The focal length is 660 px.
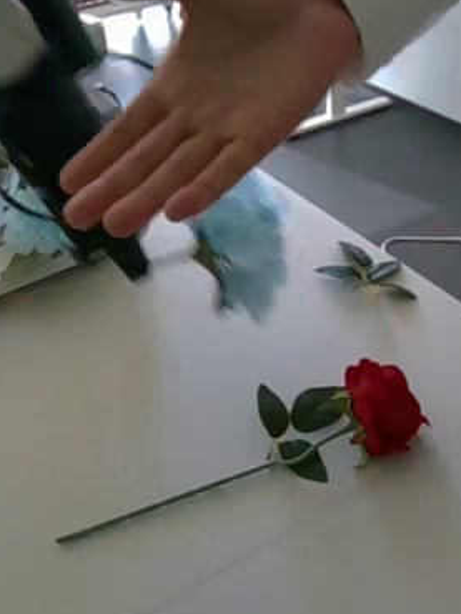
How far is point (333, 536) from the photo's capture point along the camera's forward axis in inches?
20.72

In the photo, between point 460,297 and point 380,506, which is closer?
point 380,506

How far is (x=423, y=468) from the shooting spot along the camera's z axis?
1.863ft

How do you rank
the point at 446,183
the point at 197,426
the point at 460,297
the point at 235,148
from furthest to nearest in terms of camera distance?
the point at 446,183
the point at 460,297
the point at 197,426
the point at 235,148

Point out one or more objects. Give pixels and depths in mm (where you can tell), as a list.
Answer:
- blue flower (248, 252)
- open palm (205, 89): 372 mm

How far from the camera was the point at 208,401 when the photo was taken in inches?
26.38

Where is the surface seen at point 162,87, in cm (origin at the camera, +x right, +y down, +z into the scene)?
(-3.8, -12.3, 37.7)

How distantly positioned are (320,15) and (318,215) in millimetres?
578

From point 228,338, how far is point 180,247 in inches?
8.46

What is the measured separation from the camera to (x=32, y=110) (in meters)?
0.522

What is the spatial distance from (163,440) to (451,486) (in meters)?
0.272

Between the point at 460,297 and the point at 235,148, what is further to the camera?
the point at 460,297

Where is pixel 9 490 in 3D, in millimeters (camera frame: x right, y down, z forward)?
(-207, 172, 612)

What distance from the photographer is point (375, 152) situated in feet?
9.021

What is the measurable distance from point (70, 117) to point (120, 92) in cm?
329.6

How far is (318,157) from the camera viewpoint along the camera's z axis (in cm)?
279.5

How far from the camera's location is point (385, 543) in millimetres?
514

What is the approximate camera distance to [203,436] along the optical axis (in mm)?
633
